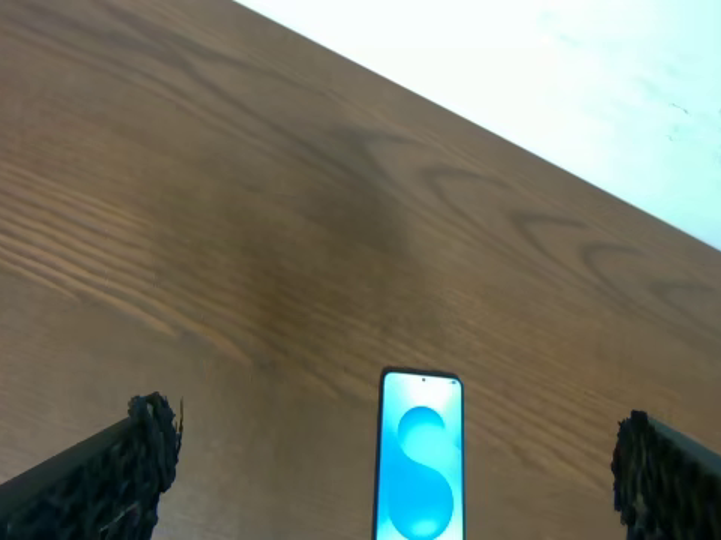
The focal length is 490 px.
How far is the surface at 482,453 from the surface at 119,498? roughly 15 inches
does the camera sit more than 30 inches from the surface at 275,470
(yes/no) no
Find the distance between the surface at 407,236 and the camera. roughly 19 inches
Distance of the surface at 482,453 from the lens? roughly 17 inches
